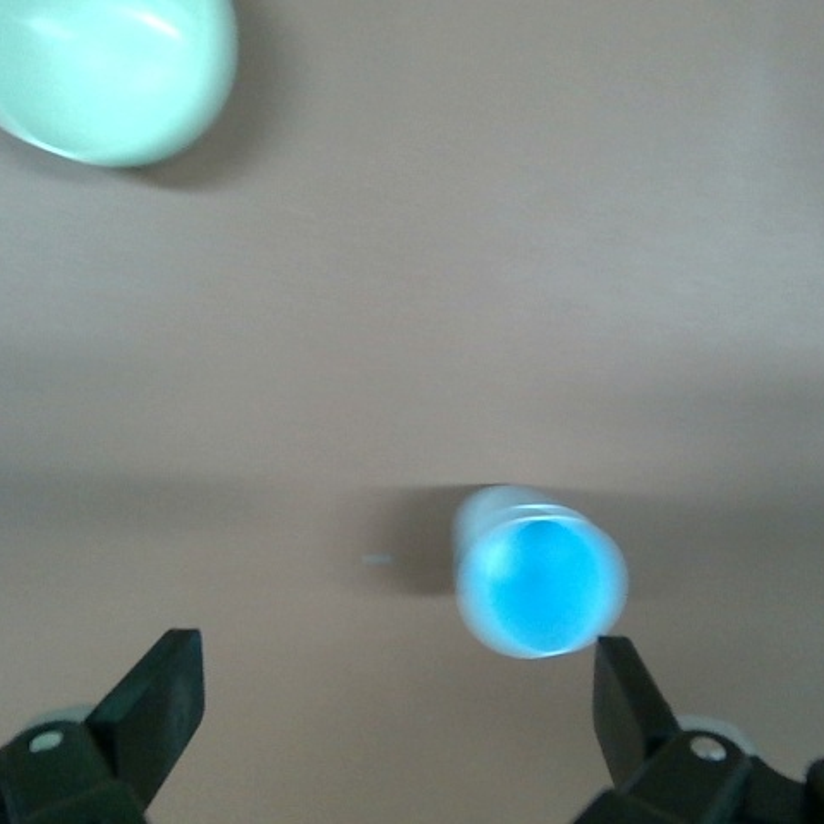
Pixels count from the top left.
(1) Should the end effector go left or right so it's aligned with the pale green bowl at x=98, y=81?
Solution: Left.
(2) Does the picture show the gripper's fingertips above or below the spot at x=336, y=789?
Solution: Above.
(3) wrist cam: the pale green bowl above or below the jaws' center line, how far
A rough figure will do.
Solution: 0.24 meters up.
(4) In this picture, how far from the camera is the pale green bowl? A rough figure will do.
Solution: 0.38 meters.
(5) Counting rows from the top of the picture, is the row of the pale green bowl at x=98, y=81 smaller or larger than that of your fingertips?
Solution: Smaller.
